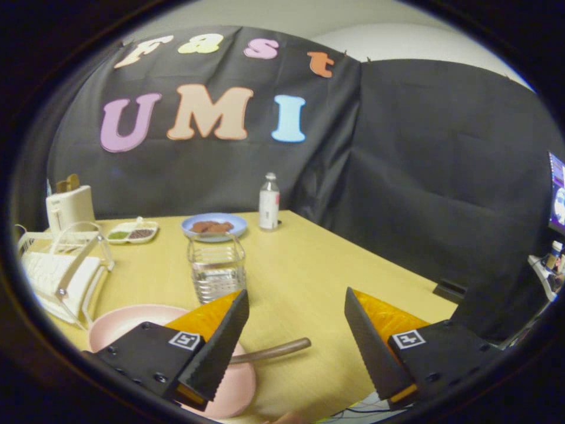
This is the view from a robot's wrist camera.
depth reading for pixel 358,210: 103.8 centimetres.
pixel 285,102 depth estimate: 84.1 centimetres.
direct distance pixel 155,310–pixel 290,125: 99.1 centimetres.
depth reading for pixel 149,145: 62.2 centimetres.
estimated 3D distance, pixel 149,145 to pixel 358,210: 112.8 centimetres.
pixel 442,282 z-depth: 25.5 centimetres.
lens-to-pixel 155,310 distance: 18.9 centimetres.
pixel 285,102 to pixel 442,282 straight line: 104.8 centimetres.
